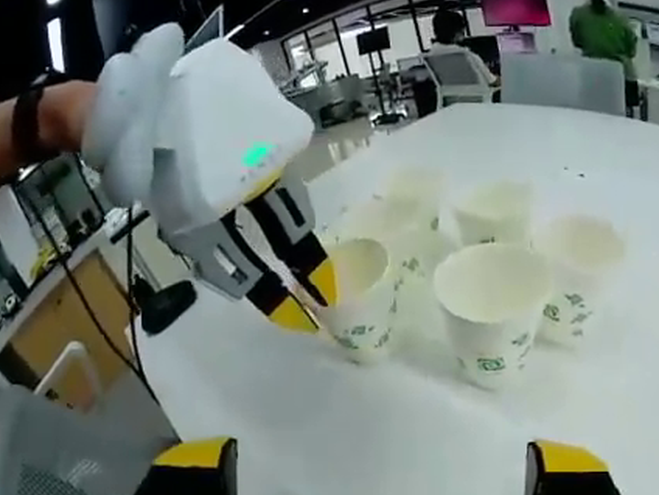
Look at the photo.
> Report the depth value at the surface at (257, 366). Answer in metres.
0.289 m
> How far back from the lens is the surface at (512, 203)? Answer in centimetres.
24.2 cm
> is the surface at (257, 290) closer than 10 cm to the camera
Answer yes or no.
no
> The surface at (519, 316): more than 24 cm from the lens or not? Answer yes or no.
no
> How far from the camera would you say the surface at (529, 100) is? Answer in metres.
0.850 m
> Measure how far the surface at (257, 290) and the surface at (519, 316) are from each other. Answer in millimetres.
161 mm
